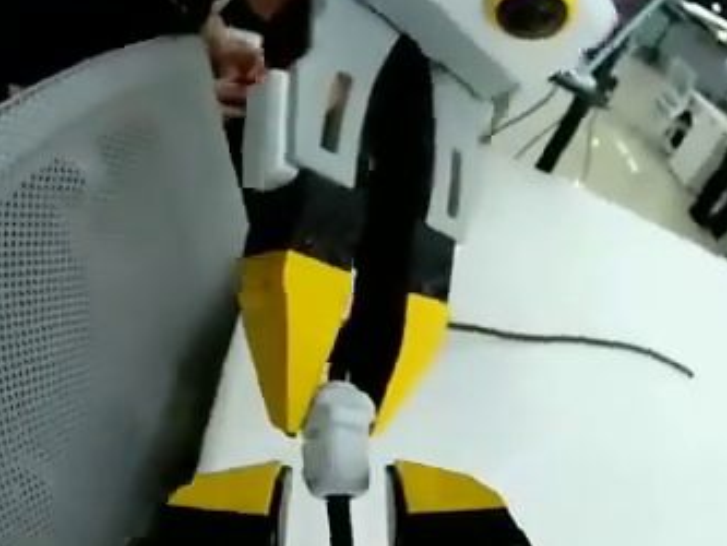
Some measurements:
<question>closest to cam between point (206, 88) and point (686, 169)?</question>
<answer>Point (206, 88).</answer>
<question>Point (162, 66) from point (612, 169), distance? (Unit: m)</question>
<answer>3.474m</answer>
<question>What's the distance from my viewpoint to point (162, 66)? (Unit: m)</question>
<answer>Around 0.220m.</answer>
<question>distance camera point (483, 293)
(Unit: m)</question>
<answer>Roughly 0.396m from the viewpoint.</answer>
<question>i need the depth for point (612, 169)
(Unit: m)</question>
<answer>Roughly 3.015m from the viewpoint.</answer>
